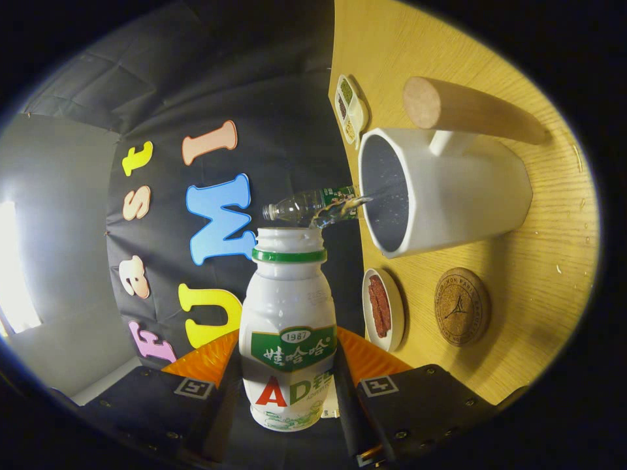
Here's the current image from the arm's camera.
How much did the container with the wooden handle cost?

The photo doesn't show its price, so I can't tell.

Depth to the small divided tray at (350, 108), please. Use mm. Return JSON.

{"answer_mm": 354}

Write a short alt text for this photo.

A gripper holds a white bottle near a wooden table with a wooden-handled white container, small dishes and a round coaster, beside colorful letters on a black backdrop.

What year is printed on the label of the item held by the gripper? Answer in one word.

1987

